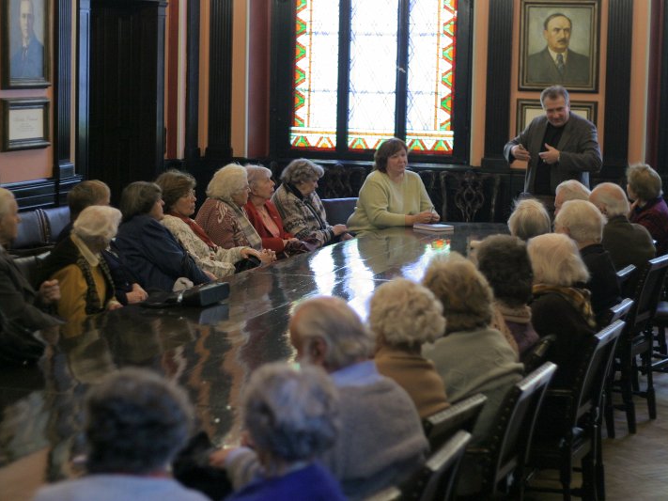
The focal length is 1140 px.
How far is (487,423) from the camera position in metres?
3.56

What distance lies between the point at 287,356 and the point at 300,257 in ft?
8.95

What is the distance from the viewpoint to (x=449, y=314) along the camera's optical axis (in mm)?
3685

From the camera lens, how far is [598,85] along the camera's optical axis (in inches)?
410

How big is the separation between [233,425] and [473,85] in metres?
8.07

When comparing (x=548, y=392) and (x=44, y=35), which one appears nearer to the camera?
(x=548, y=392)

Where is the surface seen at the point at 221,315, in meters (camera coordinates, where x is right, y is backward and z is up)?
(-0.47, -4.78, -0.27)

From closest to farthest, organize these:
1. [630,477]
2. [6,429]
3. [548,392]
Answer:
[6,429] < [548,392] < [630,477]

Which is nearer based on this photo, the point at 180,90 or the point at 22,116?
the point at 22,116

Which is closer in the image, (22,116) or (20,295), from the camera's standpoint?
(20,295)

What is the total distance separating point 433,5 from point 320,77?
51.5 inches

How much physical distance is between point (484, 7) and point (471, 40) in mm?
354

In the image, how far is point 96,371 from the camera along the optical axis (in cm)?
370

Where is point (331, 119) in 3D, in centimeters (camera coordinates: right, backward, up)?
(-3, -1134, 130)

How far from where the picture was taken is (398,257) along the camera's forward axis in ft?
22.0

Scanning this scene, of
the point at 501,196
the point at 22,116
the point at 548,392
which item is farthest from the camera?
the point at 501,196

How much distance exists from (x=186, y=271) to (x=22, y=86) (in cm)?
263

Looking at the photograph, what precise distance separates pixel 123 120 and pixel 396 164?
3275 mm

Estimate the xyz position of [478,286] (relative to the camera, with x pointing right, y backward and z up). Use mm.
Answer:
(468, -3695, -115)

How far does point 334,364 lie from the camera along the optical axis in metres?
2.86

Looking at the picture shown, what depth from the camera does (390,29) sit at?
1109 centimetres

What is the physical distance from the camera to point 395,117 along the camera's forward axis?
36.7 feet

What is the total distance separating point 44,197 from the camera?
820 centimetres
